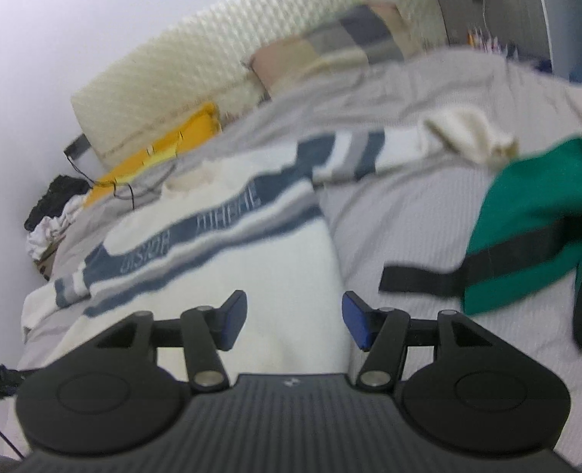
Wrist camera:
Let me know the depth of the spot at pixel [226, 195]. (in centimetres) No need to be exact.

51 cm

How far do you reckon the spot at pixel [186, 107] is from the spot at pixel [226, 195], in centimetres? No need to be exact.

75 cm

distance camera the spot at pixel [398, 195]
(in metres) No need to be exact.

0.36 m

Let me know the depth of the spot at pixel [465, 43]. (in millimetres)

1005 mm

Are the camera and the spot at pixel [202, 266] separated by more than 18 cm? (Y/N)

Y

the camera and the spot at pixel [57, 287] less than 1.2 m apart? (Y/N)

Y

